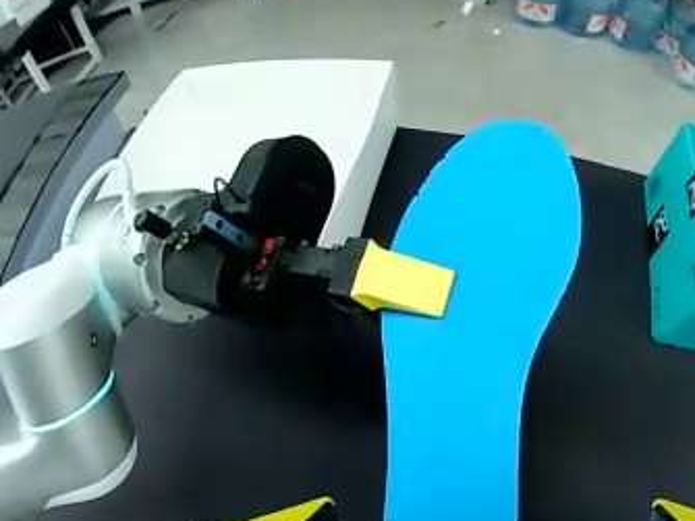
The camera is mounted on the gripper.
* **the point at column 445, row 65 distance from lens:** 1957 millimetres.
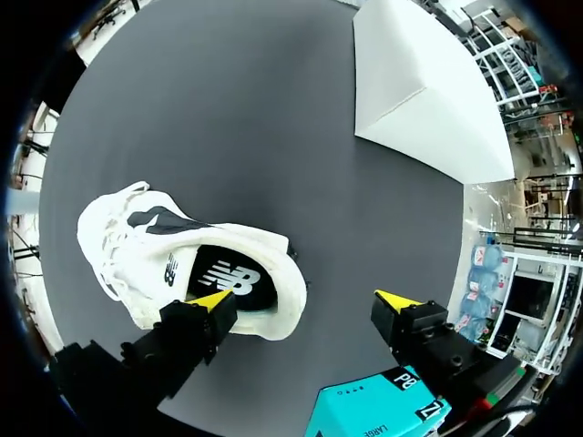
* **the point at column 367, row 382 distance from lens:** 251 millimetres.
